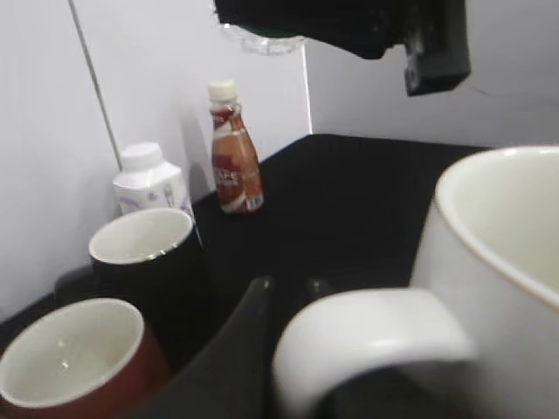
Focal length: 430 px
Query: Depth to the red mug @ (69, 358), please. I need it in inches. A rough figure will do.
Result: That's 10 inches.
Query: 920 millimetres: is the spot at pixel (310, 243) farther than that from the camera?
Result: No.
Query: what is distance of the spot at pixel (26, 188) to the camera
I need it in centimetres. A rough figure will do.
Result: About 39 centimetres.
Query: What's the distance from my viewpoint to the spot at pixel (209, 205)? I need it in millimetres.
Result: Close to 546 millimetres.
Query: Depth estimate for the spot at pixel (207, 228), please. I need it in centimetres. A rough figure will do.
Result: I'd say 49 centimetres.
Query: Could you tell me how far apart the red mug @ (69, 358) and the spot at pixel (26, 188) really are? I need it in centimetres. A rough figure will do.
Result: About 20 centimetres, straight-line.
